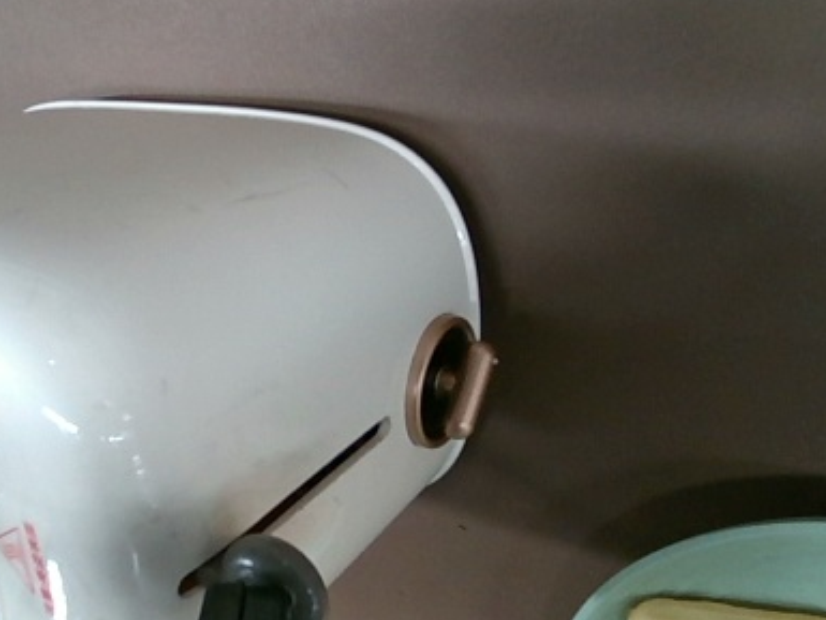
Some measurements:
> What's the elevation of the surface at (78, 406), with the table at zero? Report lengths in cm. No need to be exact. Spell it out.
sixteen centimetres
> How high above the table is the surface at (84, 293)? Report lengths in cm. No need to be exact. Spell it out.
fourteen centimetres
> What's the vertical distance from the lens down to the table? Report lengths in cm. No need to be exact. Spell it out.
twenty-four centimetres
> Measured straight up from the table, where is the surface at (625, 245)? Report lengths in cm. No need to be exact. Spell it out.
zero centimetres
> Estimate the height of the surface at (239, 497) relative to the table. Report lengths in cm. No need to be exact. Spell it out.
thirteen centimetres
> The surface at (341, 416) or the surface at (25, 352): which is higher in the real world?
the surface at (25, 352)
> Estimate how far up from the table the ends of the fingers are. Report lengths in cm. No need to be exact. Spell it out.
fifteen centimetres
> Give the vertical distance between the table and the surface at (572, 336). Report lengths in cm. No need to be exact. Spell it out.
zero centimetres
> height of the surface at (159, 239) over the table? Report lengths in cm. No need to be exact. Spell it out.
twelve centimetres
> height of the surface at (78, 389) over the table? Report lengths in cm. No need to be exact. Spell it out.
fifteen centimetres
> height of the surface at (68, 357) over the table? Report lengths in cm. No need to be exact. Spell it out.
fifteen centimetres
